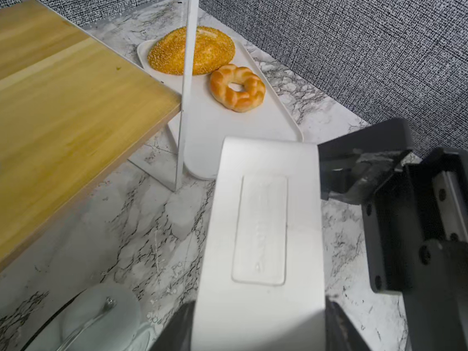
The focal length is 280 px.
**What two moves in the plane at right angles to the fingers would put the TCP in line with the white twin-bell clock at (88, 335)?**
11 cm left and 9 cm down, roughly.

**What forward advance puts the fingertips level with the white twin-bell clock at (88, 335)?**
Looks like 5 cm.

